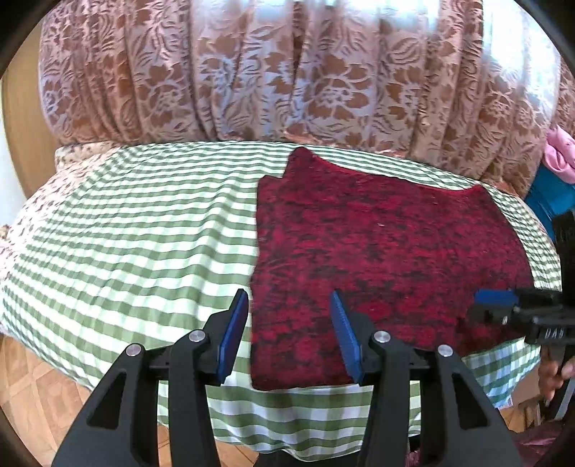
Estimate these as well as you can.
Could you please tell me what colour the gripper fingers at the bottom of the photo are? The gripper fingers are black.
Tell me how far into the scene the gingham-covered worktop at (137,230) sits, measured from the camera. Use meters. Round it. roughly 0.27 meters
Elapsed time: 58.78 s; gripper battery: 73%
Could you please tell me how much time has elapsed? 58.78 seconds
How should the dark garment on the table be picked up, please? Pinch a raised fold or an edge of the fabric gently, then lift it slowly so that it doesn't snag or drag the tablecloth.
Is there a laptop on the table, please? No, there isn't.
